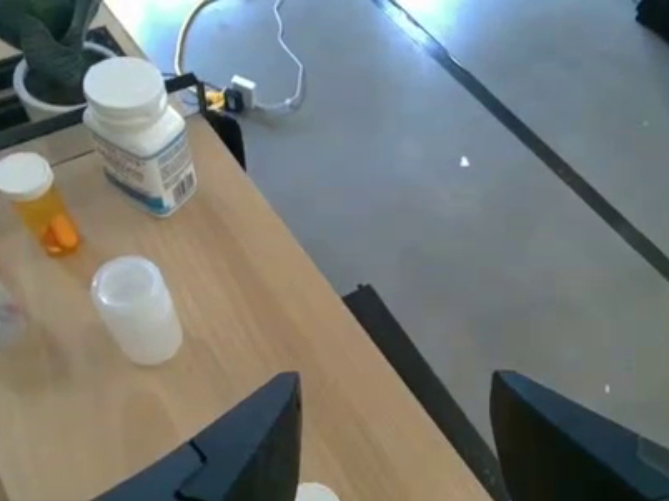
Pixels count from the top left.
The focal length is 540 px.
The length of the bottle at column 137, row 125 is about 3.5 inches.
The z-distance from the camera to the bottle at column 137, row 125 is 11.0 inches.
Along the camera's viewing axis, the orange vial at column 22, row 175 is 10.5 inches out.
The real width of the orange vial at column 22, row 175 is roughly 0.9 inches.
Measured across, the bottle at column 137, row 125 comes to 2.1 inches.
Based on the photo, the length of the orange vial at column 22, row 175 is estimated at 2.4 inches.
